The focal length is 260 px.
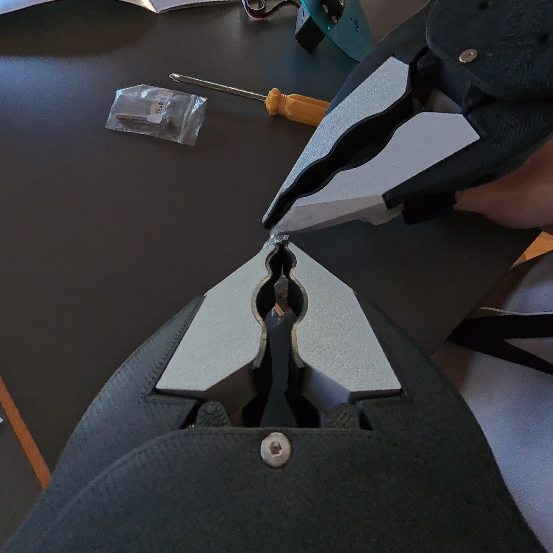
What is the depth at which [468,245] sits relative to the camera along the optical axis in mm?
184

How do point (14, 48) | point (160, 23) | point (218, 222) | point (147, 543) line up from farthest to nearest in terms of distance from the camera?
1. point (160, 23)
2. point (14, 48)
3. point (218, 222)
4. point (147, 543)

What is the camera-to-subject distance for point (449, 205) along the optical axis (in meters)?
0.127

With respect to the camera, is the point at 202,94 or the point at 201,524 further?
the point at 202,94

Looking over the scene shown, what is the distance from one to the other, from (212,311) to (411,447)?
0.066m

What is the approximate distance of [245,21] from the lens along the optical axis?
9.25 inches

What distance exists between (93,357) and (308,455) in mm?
133

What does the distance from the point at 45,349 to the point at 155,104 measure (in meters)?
0.169

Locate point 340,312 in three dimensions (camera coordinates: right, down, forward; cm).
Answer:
(2.2, 1.2, 8.8)

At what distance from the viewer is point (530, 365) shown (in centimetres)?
13.7

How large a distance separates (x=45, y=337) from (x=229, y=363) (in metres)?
0.125

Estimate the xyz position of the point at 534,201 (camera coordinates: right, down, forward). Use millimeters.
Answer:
(150, -44, 144)

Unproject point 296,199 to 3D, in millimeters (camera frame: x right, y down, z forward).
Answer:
(11, -40, 133)

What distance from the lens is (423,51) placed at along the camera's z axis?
114mm

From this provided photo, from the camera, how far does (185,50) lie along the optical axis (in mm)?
214

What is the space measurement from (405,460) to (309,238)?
0.451 ft

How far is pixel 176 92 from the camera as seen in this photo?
0.188 meters

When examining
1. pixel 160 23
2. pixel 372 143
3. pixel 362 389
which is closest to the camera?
pixel 362 389

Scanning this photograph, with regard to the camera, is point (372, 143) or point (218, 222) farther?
point (218, 222)

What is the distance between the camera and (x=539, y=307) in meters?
0.157

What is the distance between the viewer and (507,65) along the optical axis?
0.092 metres

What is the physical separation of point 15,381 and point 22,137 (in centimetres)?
15.2
